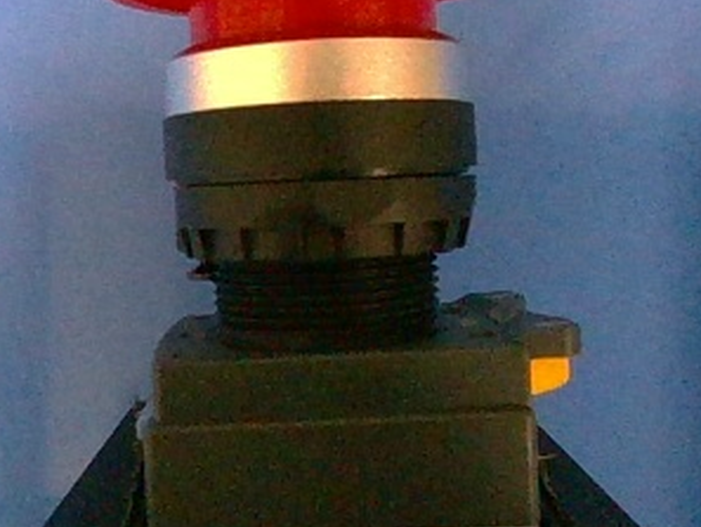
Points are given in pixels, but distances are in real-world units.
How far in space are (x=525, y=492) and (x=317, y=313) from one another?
0.86 inches

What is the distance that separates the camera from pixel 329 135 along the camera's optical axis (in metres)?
0.08

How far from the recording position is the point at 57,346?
11.6 centimetres

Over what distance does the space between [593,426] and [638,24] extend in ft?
0.16

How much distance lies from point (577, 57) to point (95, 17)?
0.197 feet

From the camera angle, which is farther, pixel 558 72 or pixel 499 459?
pixel 558 72

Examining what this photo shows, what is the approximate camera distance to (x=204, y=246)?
3.16 inches

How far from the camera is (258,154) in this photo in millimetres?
77

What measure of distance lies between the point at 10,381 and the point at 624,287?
0.252 ft

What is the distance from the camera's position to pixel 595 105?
0.12 metres

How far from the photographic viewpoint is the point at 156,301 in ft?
0.38

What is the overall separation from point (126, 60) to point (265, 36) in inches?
1.73

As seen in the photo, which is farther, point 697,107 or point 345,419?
point 697,107

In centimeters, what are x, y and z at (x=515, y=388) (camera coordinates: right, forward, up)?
(1.3, 7.9, -1.0)

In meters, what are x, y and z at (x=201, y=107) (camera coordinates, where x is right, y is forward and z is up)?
(-0.013, 0.080, 0.013)

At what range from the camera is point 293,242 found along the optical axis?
7.7 cm

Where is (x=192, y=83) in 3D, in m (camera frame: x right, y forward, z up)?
(-0.014, 0.080, 0.016)

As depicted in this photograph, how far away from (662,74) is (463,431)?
0.06 metres

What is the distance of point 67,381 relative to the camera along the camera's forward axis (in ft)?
0.38

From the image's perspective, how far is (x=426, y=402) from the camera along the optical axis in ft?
0.26

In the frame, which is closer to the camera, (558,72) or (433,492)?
(433,492)
